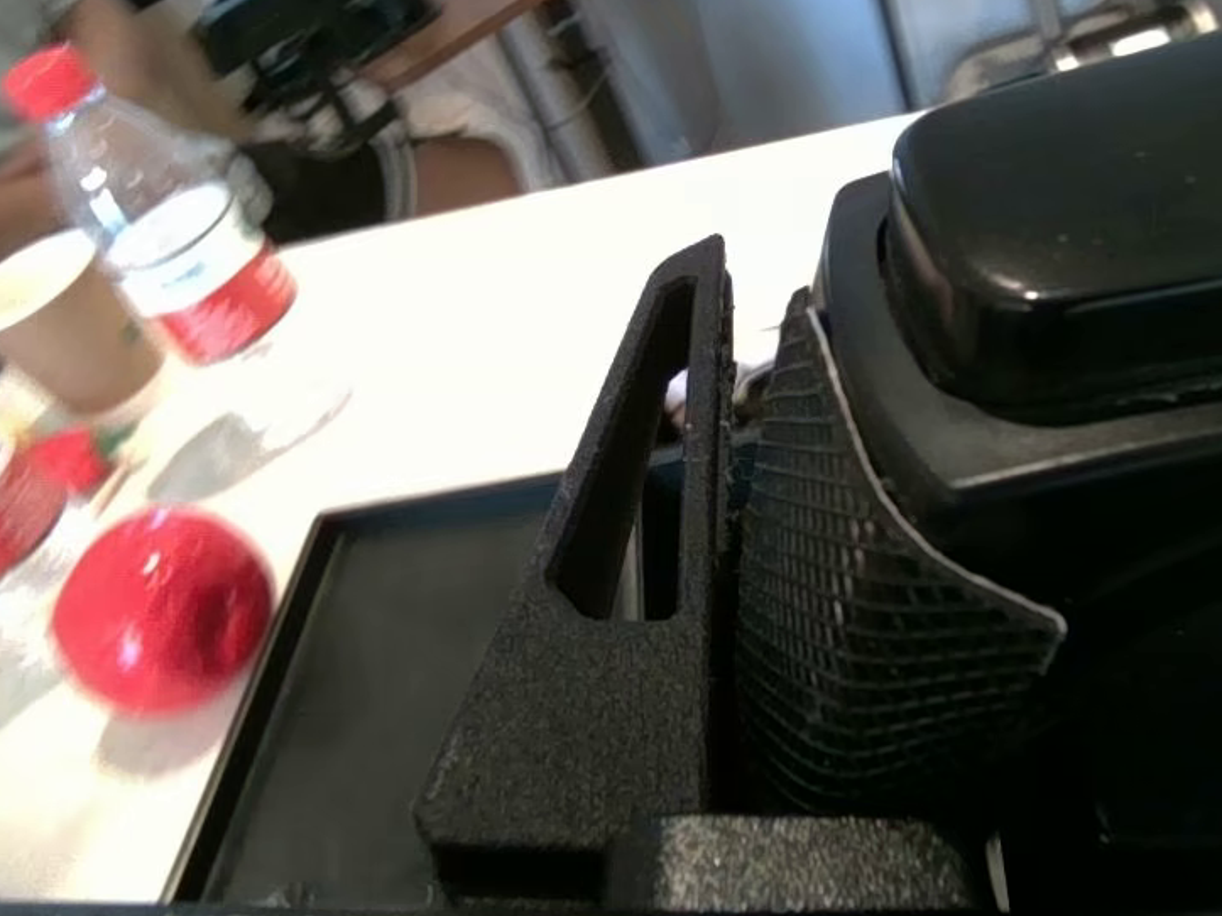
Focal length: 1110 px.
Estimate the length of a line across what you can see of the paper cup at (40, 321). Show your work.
True span ≈ 10.2 cm
Endpoints: (3, 262), (99, 414)
Apparent span = √((99 - 3)² + (414 - 262)²) = 180 px
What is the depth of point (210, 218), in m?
0.505
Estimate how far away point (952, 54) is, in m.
1.859
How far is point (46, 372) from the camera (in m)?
0.589
